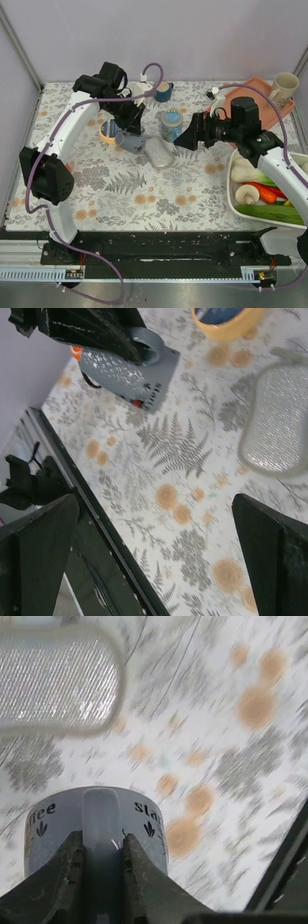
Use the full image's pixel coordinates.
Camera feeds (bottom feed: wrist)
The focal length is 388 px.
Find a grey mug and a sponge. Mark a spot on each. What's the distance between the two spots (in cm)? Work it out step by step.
Grey mug: pixel (95, 828), depth ≈ 12.9 cm
Sponge: pixel (26, 680), depth ≈ 30.3 cm
Difference in the image plane ≈ 11.6 cm
Depth difference = 30.3 - 12.9 = 17.4 cm
Total distance = √(difference in the image plane² + depth difference²) = √(11.6² + 17.4²) = 20.9 cm
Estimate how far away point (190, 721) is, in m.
0.364
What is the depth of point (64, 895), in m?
0.086
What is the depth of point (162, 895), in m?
0.085
